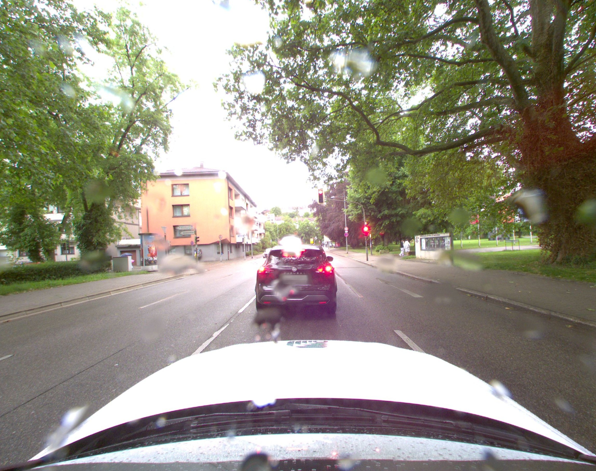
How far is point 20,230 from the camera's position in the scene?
1846 centimetres

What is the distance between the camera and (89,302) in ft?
29.6

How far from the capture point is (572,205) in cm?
865

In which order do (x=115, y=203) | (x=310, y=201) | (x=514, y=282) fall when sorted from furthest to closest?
(x=310, y=201)
(x=115, y=203)
(x=514, y=282)

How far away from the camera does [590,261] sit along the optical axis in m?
8.54

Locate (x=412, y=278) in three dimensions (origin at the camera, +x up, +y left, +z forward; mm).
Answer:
(-1956, -5292, 11476)

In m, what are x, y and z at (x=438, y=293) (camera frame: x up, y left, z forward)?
(-1.77, -4.33, 7.58)

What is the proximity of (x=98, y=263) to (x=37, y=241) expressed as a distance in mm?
5597

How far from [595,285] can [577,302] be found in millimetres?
2256

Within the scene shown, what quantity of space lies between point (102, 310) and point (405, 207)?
1223 inches

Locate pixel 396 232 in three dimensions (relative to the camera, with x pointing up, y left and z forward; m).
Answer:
(0.45, -14.44, 36.62)

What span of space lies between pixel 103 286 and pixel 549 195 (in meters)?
18.5

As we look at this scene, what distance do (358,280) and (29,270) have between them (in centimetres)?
1703

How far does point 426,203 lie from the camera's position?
29581 mm

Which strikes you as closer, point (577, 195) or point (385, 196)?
point (577, 195)

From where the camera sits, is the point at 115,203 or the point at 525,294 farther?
the point at 115,203

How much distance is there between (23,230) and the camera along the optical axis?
18.2 m

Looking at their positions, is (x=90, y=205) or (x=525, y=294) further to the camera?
(x=90, y=205)

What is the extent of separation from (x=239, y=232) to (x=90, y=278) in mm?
26350

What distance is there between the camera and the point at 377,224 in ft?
113

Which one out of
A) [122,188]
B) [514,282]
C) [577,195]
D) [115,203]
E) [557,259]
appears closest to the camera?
[514,282]

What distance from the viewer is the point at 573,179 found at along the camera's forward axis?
9002 millimetres

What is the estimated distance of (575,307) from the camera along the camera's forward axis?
4.98 metres
